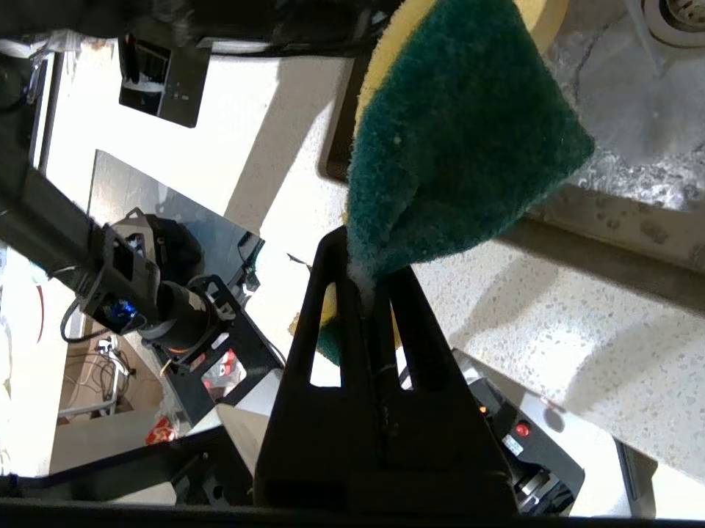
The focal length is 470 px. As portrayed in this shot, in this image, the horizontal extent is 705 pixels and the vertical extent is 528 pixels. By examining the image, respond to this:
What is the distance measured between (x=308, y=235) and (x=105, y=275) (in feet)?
0.743

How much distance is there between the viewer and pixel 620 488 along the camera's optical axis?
0.874 m

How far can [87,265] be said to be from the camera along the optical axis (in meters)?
0.479

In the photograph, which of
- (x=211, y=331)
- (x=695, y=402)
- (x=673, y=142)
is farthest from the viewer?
(x=211, y=331)

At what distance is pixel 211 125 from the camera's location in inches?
25.95

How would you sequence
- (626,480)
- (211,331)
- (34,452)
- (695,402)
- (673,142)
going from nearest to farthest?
(695,402), (673,142), (211,331), (626,480), (34,452)

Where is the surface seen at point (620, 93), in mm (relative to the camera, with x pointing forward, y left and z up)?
(537, -289, 186)

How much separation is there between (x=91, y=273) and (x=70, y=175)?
2.380 feet

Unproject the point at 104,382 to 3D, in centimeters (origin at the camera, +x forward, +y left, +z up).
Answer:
(275.9, 152.6, -72.8)

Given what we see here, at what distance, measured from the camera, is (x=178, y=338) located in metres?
0.628

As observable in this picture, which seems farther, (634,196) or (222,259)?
(222,259)

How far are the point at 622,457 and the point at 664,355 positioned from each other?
67.2 centimetres

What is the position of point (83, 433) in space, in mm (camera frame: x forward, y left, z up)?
(1815, 1096, -691)

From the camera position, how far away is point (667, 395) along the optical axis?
0.322m

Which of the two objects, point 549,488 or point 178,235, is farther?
point 178,235

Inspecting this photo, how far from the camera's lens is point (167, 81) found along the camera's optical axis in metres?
0.756

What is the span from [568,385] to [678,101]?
13.27 inches

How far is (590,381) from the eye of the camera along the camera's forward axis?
0.352 m

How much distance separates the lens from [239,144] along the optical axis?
612 millimetres

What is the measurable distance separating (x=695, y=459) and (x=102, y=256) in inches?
21.20

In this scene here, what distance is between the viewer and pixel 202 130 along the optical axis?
0.679m

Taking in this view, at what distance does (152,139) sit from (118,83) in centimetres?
20.3
